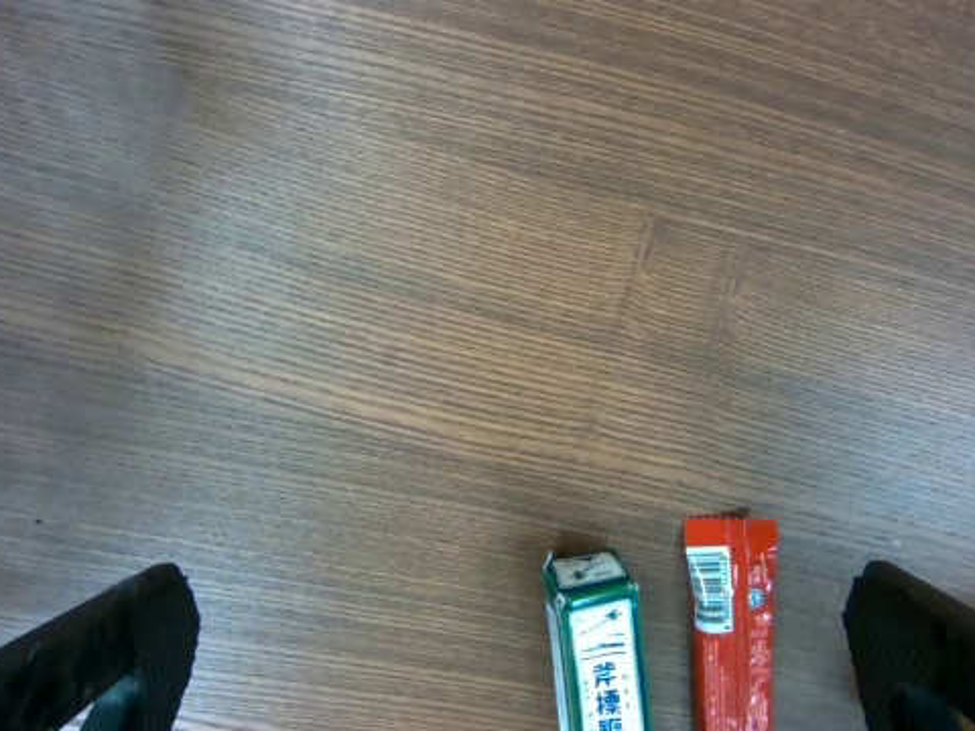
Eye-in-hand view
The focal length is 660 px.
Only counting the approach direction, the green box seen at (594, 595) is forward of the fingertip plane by 9.5 cm.
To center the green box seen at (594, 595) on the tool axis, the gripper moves 2.4 cm to the right and 9.5 cm down.
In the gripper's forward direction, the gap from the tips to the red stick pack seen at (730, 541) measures 12.3 cm.
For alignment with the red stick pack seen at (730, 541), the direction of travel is right.
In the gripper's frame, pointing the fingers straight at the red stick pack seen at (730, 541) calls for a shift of 7.7 cm to the right and 9.5 cm down.
